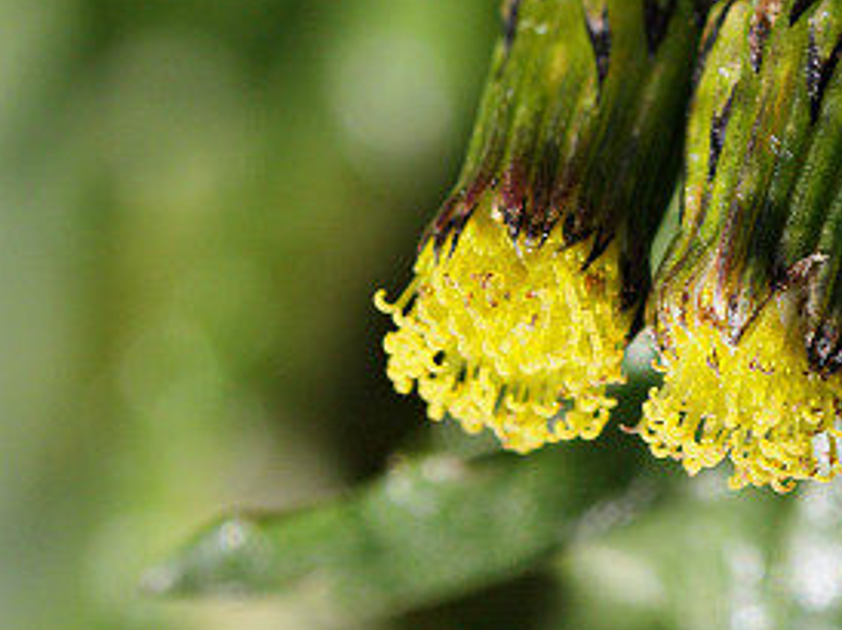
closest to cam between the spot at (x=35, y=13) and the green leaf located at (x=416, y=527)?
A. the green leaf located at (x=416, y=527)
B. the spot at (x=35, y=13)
A
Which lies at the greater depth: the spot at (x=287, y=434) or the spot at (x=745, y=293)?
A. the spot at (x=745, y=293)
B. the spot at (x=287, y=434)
B
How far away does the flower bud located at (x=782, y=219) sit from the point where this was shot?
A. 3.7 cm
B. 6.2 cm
B
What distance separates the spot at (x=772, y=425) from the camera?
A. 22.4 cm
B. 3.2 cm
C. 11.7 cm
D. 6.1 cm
D
